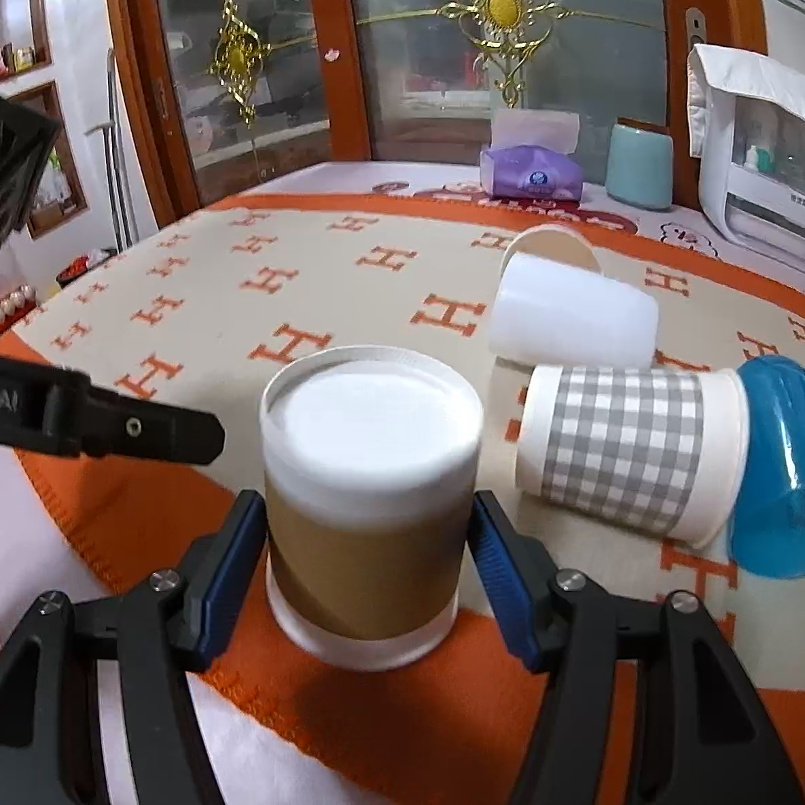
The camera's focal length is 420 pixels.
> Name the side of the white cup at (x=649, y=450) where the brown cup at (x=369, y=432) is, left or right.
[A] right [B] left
[B] left
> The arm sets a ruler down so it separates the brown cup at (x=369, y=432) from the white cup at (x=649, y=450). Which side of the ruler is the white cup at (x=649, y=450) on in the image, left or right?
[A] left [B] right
[B] right
